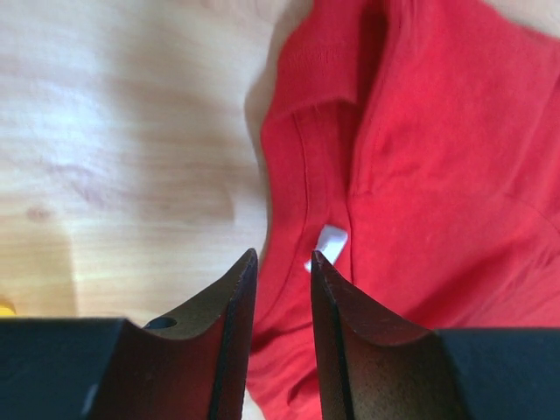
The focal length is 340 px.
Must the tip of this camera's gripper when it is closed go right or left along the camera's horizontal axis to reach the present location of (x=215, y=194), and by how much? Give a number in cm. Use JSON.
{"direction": "left", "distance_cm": 3.0}

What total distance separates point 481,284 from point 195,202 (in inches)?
8.04

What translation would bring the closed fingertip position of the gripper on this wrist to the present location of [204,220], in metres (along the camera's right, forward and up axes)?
(-0.036, 0.006, 0.017)

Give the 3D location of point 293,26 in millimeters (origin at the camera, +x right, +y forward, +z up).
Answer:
(3, 124, 68)

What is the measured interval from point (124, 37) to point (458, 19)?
0.394 feet

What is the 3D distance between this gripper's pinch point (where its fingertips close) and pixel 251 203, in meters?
0.030

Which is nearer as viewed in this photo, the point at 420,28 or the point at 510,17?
the point at 420,28

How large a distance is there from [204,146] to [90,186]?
4.6 cm

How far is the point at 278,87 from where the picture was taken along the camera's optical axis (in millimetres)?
130

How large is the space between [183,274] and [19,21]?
4.46 inches

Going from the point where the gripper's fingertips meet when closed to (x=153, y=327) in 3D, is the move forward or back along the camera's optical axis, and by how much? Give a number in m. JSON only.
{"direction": "back", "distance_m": 0.081}

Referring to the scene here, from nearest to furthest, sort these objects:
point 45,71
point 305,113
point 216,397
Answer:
point 216,397, point 45,71, point 305,113

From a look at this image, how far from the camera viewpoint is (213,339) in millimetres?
60

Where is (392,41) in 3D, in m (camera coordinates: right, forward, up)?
(0.037, 0.118, 0.060)

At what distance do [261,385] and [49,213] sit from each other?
0.162 metres

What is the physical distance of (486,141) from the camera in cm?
16.4

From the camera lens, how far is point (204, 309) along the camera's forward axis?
84 mm

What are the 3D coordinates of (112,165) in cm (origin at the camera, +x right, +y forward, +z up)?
(-6.7, 13.0, 1.8)

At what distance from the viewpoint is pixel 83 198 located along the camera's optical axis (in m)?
0.133

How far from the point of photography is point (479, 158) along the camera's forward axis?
0.168 meters

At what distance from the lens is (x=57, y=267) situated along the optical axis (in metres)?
0.145

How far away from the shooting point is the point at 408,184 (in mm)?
170

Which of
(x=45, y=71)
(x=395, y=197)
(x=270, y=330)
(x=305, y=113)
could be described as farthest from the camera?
(x=270, y=330)

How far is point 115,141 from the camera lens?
0.413 ft

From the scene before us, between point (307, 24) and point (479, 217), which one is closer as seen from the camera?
point (307, 24)

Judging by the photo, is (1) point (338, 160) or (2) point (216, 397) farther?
(1) point (338, 160)

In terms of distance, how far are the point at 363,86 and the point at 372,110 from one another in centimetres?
1.0
